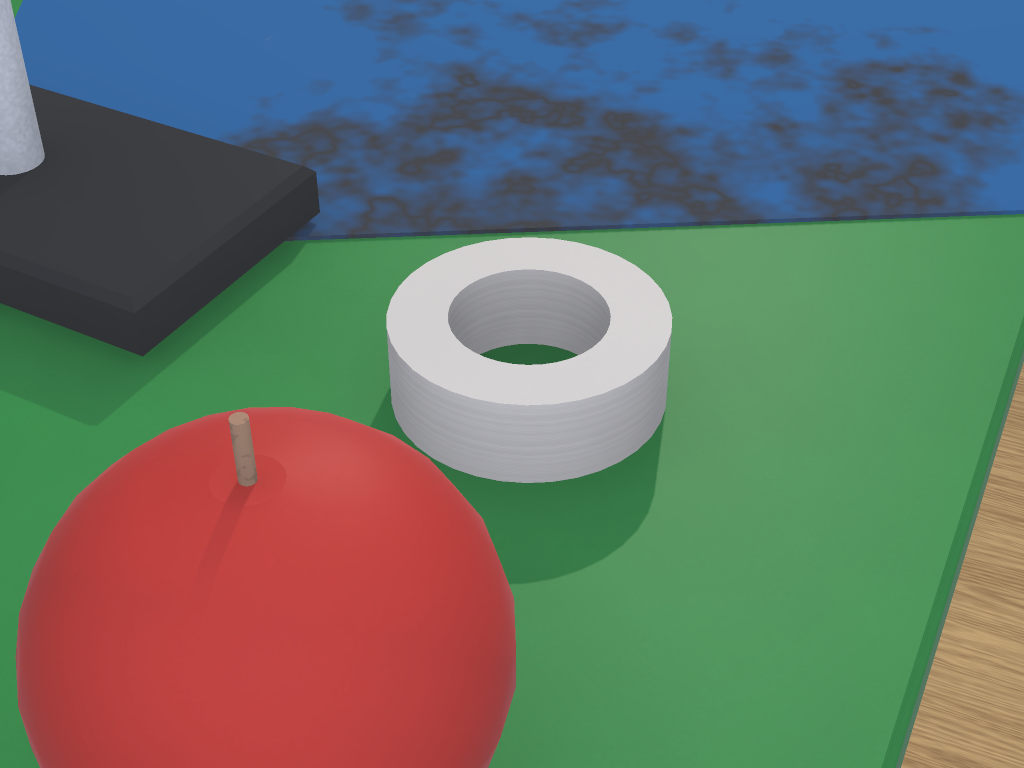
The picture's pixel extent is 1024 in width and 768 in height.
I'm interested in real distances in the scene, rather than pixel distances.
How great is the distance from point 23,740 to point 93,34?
0.840 ft

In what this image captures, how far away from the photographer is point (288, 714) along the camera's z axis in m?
0.179

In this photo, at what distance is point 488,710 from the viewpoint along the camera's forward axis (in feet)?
0.649

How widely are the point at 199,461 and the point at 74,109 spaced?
201 mm

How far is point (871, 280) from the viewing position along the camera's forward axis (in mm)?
339

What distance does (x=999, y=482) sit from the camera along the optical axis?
5.070 ft

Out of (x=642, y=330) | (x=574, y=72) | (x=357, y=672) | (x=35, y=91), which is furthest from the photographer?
(x=574, y=72)

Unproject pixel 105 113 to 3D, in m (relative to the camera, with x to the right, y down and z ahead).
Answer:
(-0.099, -0.066, 0.368)

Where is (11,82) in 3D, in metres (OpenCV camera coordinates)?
(-0.110, -0.066, 0.333)

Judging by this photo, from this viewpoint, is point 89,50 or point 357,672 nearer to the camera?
point 357,672

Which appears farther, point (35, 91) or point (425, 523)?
point (35, 91)

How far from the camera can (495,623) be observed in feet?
0.656

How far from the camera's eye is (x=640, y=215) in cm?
35.9

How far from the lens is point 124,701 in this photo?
181 mm

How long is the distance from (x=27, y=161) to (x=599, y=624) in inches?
7.02

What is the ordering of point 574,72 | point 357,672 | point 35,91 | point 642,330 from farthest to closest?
point 574,72 > point 35,91 > point 642,330 > point 357,672

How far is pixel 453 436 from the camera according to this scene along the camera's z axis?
0.933 feet

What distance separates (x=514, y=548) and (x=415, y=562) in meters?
0.083

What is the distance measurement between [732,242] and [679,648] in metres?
0.127

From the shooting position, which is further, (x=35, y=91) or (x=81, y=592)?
(x=35, y=91)

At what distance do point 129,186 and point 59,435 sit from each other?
70 mm

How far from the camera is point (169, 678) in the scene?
179 millimetres

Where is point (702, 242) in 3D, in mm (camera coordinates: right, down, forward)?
(44, -33, 352)
